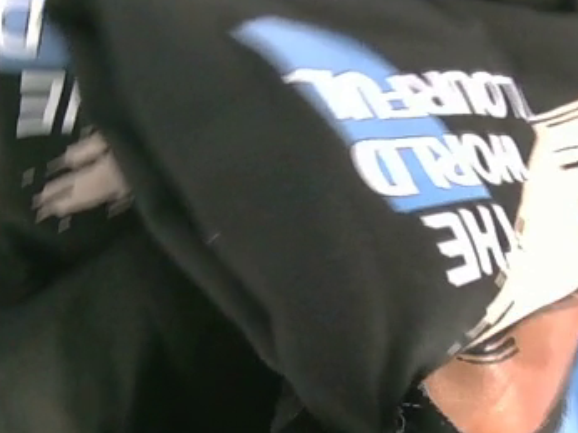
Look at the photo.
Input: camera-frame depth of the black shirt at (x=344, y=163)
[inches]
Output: 5
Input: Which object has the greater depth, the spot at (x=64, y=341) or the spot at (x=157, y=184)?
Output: spot at (x=64, y=341)
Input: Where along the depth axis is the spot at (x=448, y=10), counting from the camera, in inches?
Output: 7
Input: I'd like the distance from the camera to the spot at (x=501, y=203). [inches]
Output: 5
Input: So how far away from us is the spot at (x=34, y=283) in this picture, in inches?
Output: 7
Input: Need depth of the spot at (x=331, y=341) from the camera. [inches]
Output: 4
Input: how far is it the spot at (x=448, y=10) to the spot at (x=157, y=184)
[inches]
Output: 4
